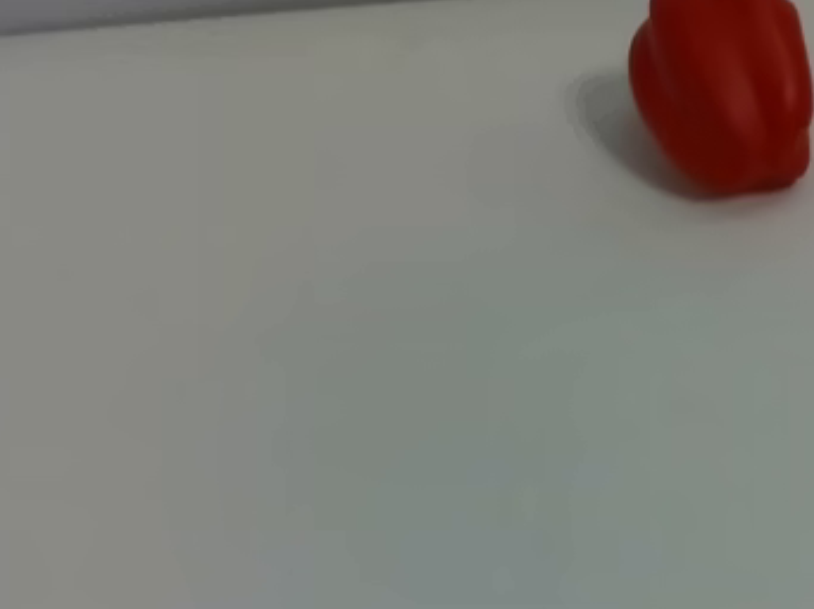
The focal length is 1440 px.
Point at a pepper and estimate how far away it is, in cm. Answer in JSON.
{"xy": [722, 86], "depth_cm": 53.2}
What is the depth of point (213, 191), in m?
0.584
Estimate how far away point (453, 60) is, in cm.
64.1
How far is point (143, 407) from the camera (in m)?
0.503
